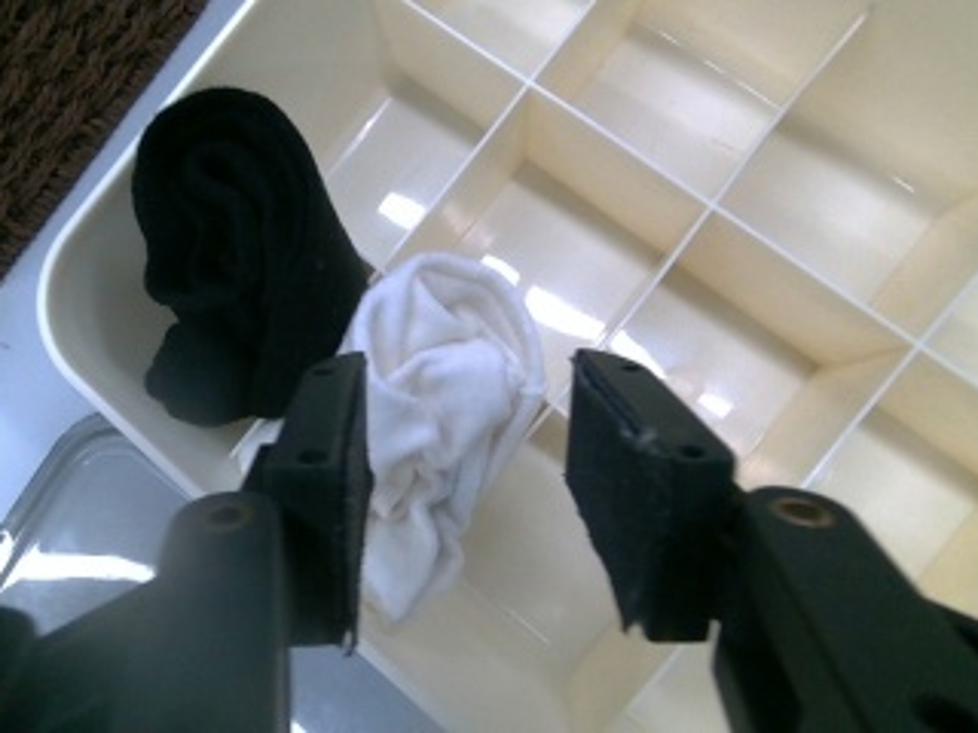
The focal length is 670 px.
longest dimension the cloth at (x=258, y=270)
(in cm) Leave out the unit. 8
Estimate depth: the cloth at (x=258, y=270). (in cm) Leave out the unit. 15
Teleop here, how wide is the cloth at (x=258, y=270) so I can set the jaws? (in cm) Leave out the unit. 5
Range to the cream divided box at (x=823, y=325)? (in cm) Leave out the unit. 18
